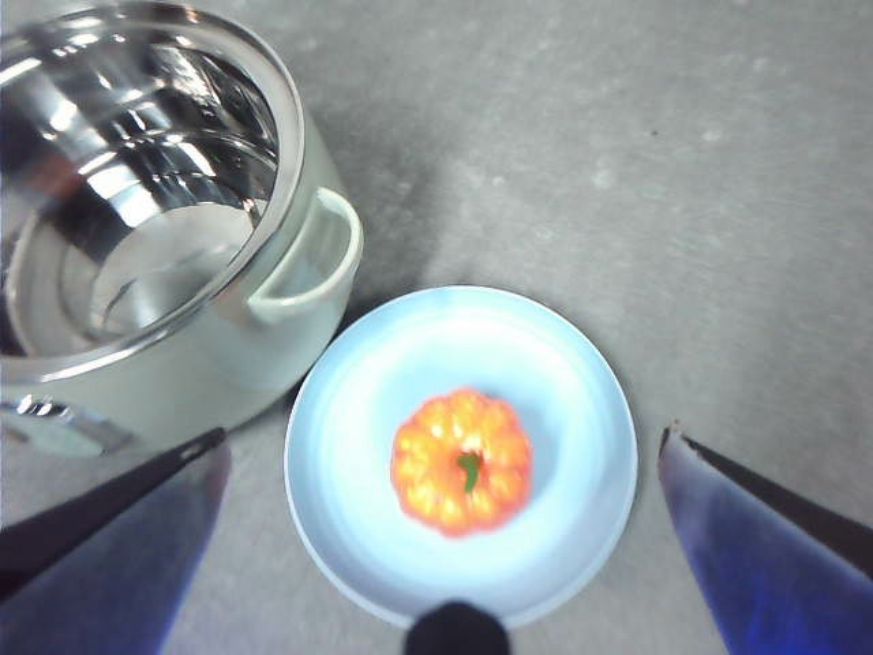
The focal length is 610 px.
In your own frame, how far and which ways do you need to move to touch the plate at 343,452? I'd say 6.3 cm left, 13.5 cm down and 20.5 cm forward.
